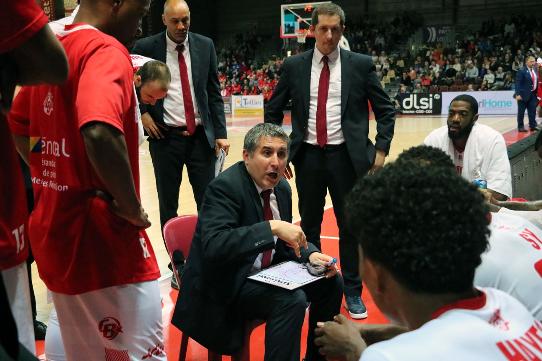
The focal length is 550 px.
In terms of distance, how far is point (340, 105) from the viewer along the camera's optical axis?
3.88 m

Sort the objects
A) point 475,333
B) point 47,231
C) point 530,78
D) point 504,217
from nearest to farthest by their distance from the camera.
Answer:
point 475,333 → point 47,231 → point 504,217 → point 530,78

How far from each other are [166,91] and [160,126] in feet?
3.35

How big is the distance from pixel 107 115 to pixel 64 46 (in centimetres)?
30

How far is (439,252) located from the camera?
42.9 inches

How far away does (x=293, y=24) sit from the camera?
20.4m

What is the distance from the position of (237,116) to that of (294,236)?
1909 centimetres

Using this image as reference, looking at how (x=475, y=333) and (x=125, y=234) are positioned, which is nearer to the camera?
(x=475, y=333)

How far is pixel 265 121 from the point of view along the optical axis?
158 inches

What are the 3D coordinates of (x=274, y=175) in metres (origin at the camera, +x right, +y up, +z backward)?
(0.02, 0.02, -2.81)

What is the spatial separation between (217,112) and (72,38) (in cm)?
260

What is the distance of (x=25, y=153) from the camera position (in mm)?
1957

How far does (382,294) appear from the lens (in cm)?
123

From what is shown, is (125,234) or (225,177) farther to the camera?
(225,177)

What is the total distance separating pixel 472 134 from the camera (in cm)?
407

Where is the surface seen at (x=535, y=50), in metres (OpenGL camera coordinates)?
(9.90, 4.87, -20.42)

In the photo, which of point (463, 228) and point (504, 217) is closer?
point (463, 228)

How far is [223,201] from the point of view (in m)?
2.65

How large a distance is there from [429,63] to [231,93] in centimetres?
870

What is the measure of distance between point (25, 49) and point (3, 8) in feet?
0.30

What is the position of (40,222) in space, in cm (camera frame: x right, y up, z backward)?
(-71, -13, -167)

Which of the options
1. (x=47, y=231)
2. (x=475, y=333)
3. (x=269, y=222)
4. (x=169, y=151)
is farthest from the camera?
(x=169, y=151)

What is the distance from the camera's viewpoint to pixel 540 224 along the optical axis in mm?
2506
